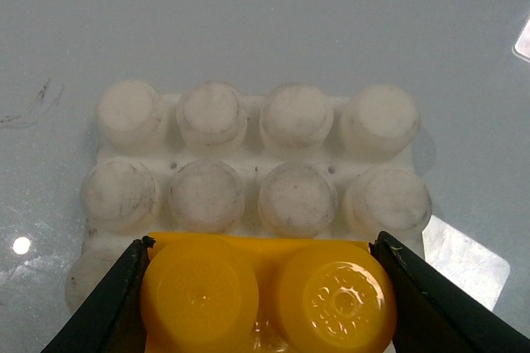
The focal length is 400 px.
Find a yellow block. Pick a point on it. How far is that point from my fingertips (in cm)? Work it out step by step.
Where the fingertips would meet: pixel (250, 237), depth ≈ 10.2 cm
Yellow block: pixel (299, 302), depth ≈ 8.2 cm
Forward = object depth − fingertip depth = 8.2 − 10.2 = -2.0 cm
Right of the fingertips ≈ 0.8 cm
Down from the fingertips ≈ 0.9 cm
Distance = √(forward² + right² + down²) = √((-2.0)² + 0.8² + 0.9²) = 2.3 cm
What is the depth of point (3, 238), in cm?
16.7
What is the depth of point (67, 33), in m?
0.201
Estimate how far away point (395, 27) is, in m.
0.193
